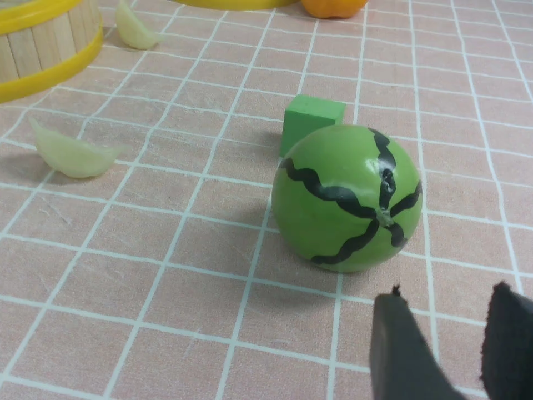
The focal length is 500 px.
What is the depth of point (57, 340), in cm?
21.8
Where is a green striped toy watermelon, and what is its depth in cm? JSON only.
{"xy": [347, 189], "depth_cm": 20.3}
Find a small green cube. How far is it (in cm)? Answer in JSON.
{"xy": [312, 113], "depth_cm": 27.6}
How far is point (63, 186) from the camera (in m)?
0.292
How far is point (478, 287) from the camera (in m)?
0.243
